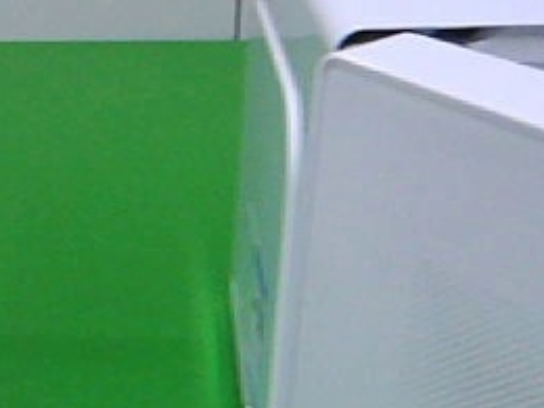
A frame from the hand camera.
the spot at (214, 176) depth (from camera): 0.769 m
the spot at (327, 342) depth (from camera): 0.306 m
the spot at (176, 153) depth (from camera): 0.799 m
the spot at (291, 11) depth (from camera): 0.350 m
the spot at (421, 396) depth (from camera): 0.282 m
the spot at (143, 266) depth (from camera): 0.653 m
